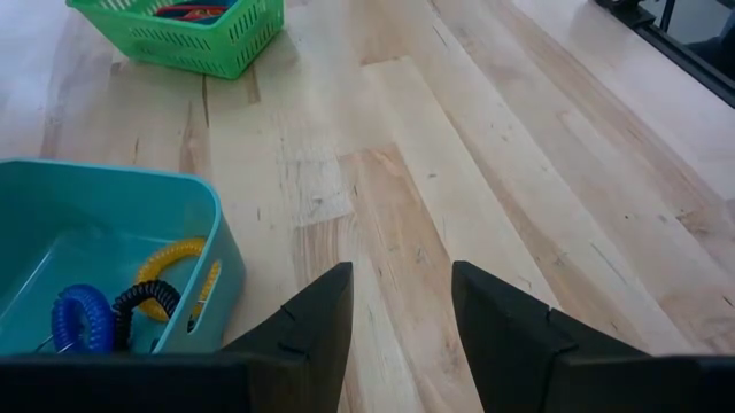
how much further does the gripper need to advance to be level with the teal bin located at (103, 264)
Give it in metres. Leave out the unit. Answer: 0.101
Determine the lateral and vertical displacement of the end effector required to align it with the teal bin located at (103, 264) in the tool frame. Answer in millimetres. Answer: 172 left / 52 down
